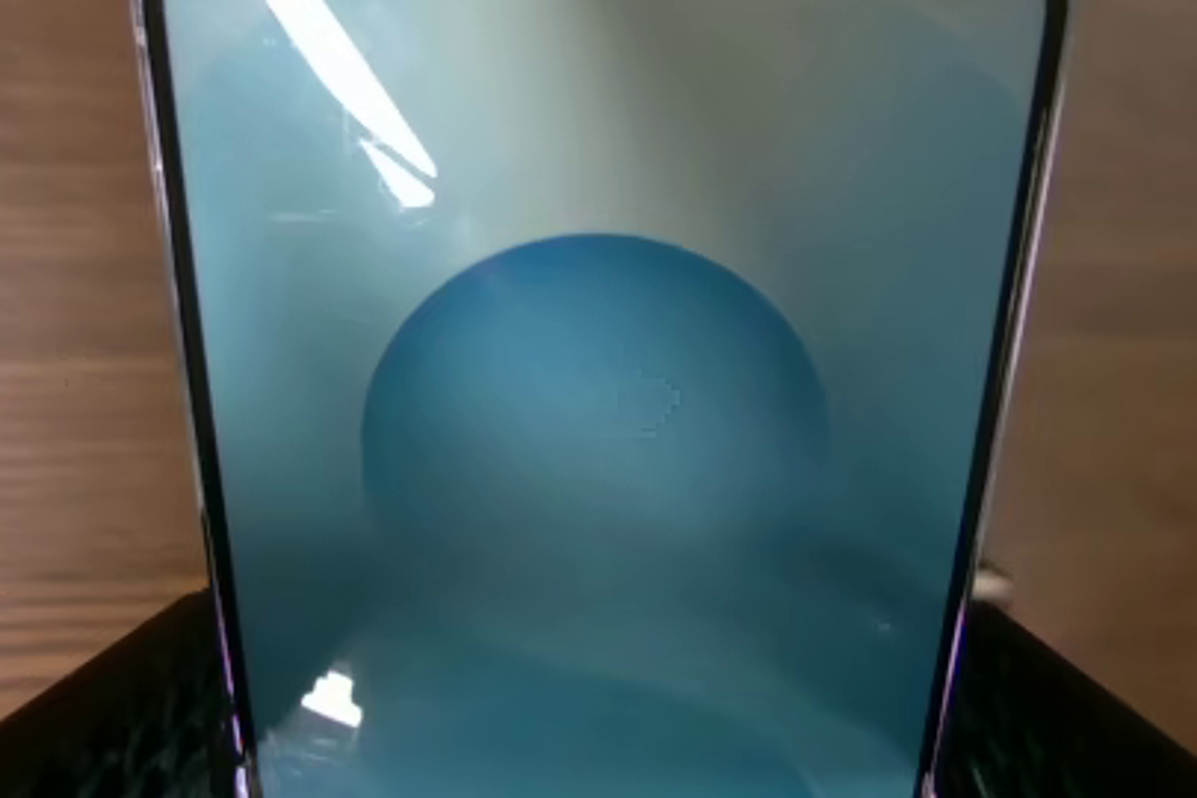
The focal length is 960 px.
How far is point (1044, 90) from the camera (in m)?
0.072
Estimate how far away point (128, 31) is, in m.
0.099
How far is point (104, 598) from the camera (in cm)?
13.8
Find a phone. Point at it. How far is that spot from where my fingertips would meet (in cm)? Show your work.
Where the fingertips would meet: pixel (580, 649), depth ≈ 9.5 cm
Phone: pixel (604, 134), depth ≈ 7.2 cm
Ahead = object depth − fingertip depth = 7.2 − 9.5 = -2.3 cm
Right of the fingertips ≈ 0.2 cm
Down from the fingertips ≈ -4.7 cm
Distance = √(ahead² + right² + down²) = √((-2.3)² + 0.2² + (-4.7)²) = 5.2 cm
